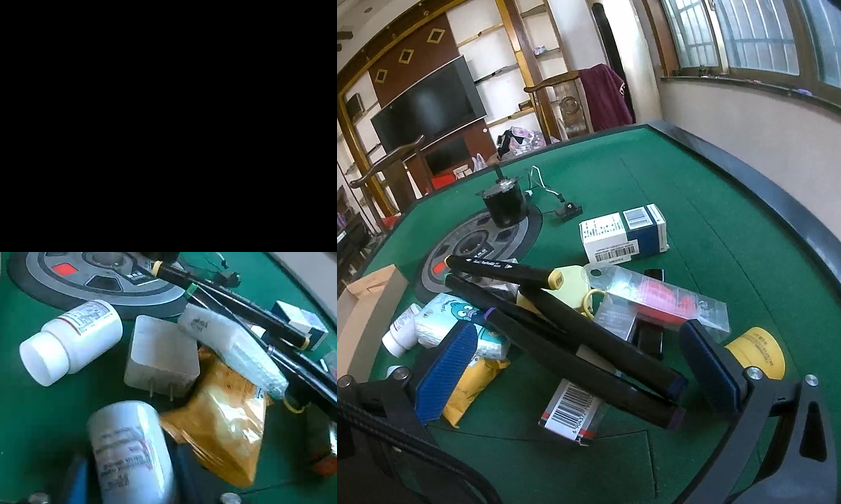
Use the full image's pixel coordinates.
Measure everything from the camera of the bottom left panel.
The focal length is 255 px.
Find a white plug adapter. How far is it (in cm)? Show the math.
Position in the image: (162, 355)
Edges: (129, 349), (198, 366)
Size in the image = √((198 − 129)² + (366 − 349)²) = 71 px
Physical size ≈ 4.5 cm
Depth = focal length × physical size / size in the image = 255 × 4.5 / 71 = 16.2 cm
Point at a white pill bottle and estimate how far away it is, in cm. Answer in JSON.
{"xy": [135, 463], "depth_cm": 10.1}
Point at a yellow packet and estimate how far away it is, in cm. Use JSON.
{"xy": [218, 430], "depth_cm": 12.6}
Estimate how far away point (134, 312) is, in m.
0.220
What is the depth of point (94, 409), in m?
0.153
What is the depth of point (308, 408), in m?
0.190
